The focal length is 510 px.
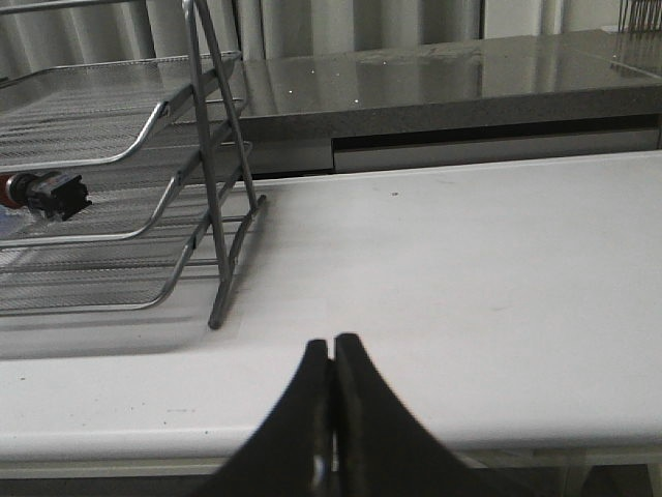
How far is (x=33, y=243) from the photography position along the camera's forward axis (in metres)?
0.39

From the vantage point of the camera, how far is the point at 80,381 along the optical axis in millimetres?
401

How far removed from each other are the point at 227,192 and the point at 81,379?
22.5 centimetres

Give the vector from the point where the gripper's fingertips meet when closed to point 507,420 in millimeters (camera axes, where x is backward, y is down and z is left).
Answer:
(-214, 87, -113)

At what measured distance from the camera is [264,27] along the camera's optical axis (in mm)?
1264

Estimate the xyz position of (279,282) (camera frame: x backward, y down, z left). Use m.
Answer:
(-0.503, 0.045, 0.048)

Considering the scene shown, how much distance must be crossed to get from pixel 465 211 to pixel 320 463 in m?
0.56

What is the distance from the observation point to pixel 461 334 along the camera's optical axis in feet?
1.34

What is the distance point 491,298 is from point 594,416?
0.14 metres

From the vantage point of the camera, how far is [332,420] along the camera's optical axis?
0.282ft

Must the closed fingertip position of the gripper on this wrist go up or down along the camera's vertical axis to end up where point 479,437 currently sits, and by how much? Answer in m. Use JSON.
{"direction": "down", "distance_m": 0.096}

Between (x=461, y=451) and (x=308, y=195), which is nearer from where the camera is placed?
(x=461, y=451)

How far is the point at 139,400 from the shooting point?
1.236ft

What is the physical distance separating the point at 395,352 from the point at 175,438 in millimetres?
170

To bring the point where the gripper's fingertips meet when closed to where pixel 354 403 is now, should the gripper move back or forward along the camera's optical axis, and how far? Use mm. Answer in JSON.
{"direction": "back", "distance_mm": 33}

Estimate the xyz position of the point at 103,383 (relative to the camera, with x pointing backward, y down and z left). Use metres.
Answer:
(-0.396, 0.113, 0.173)

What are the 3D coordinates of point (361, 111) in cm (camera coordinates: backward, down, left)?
(-70.3, -17.3, -4.6)

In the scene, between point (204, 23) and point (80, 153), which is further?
point (204, 23)

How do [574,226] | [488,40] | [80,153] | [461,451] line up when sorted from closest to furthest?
[461,451]
[80,153]
[574,226]
[488,40]

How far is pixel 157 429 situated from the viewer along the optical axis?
35.2 cm

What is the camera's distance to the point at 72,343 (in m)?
0.45

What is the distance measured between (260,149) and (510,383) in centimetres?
49.7

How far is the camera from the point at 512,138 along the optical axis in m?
0.71

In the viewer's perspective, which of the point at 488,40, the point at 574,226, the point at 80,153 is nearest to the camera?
the point at 80,153

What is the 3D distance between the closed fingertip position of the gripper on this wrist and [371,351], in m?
0.29

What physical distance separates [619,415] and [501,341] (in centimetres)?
9.3

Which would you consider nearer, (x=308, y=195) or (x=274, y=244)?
(x=274, y=244)
